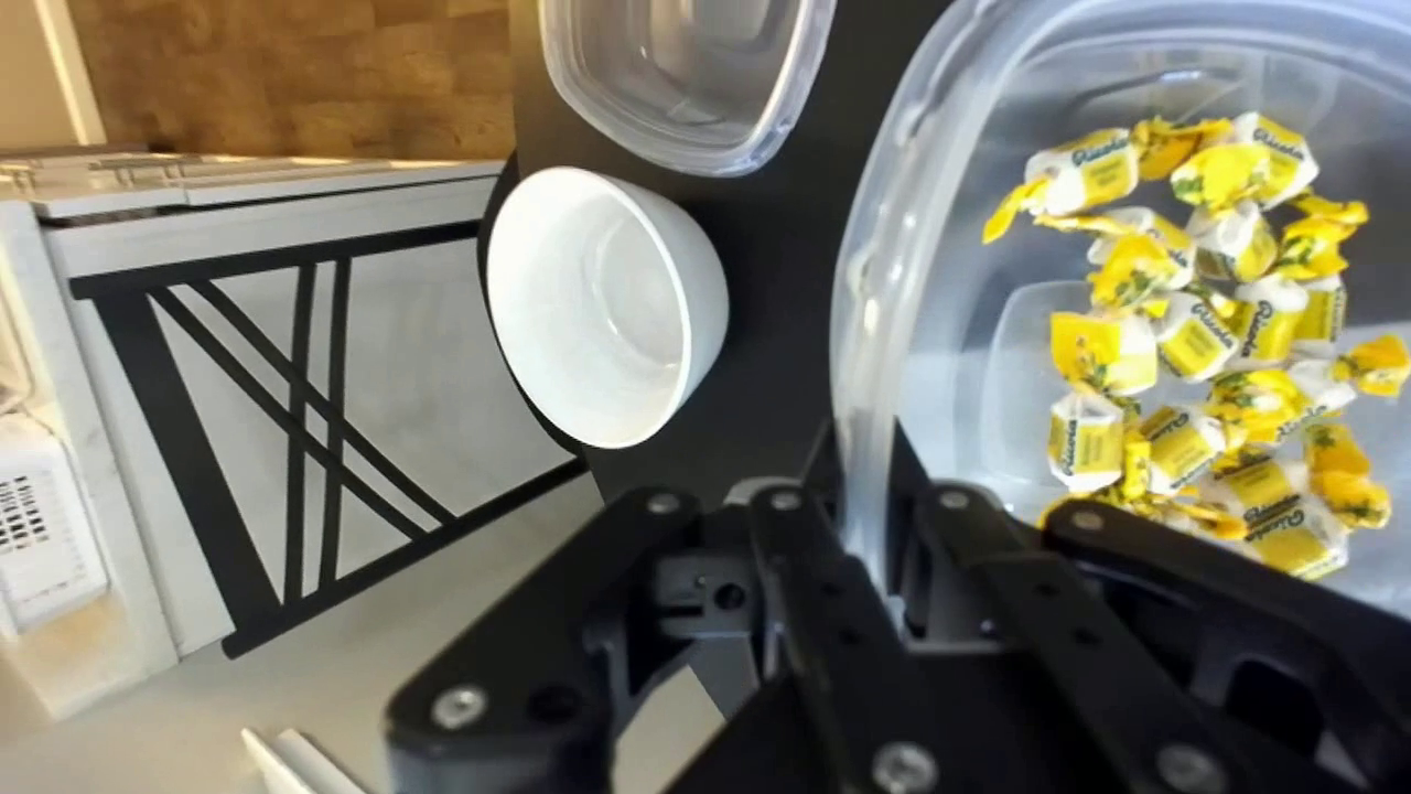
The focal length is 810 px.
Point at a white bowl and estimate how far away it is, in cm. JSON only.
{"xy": [605, 309], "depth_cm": 53.0}
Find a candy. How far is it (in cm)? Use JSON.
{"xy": [1196, 335], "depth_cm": 19.4}
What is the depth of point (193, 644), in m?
1.141
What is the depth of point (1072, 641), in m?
0.088
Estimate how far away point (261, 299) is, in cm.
94.9
